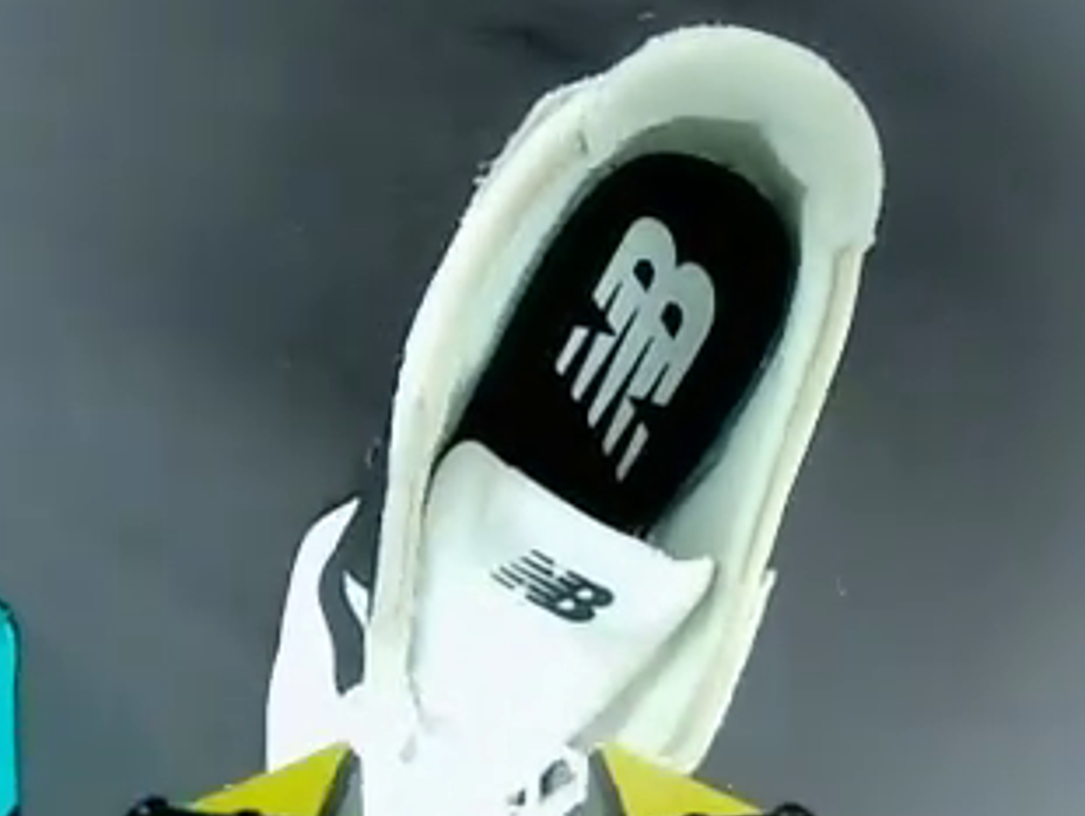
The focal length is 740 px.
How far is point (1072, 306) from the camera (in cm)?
18.6
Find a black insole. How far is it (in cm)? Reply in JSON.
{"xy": [638, 337], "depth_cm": 16.6}
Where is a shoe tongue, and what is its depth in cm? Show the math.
Location: (544, 607)
Endpoints: (422, 567), (638, 675)
Apparent size = √((638 - 422)² + (675 - 567)²) = 241 px
Physical size ≈ 5.0 cm
Distance = focal length × physical size / apparent size = 740 × 5.0 / 241 = 15.4 cm
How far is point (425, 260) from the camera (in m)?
0.214
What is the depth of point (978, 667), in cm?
22.8
